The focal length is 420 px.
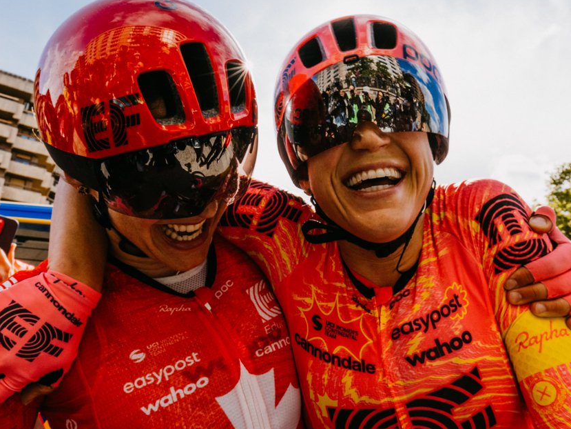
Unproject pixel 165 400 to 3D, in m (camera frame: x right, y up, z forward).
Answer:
(-0.50, -0.76, 1.76)

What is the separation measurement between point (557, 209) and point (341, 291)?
35373mm

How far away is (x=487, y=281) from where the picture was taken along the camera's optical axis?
177cm

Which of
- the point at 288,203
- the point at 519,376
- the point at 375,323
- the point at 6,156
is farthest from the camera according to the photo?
the point at 6,156

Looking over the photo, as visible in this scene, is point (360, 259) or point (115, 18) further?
point (360, 259)

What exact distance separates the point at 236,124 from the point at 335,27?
2.88 feet

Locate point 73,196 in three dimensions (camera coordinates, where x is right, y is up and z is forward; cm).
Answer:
(-109, 9, 212)

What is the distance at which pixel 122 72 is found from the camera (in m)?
1.63

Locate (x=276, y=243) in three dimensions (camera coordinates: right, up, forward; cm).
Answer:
(-5, -15, 218)

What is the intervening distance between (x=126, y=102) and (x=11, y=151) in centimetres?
5076

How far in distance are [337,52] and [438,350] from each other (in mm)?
1460

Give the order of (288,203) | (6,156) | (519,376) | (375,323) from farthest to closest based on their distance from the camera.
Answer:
(6,156) → (288,203) → (375,323) → (519,376)

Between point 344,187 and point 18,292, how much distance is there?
4.73 feet

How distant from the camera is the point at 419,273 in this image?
1.90 metres

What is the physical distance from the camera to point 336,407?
6.09 feet

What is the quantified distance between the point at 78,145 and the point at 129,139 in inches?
9.7

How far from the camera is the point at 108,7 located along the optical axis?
1791 millimetres

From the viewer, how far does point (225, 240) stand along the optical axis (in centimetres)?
236

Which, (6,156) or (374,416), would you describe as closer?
(374,416)

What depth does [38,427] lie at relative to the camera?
2230 millimetres

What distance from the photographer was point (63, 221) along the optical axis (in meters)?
2.02

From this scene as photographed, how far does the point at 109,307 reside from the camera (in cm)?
189
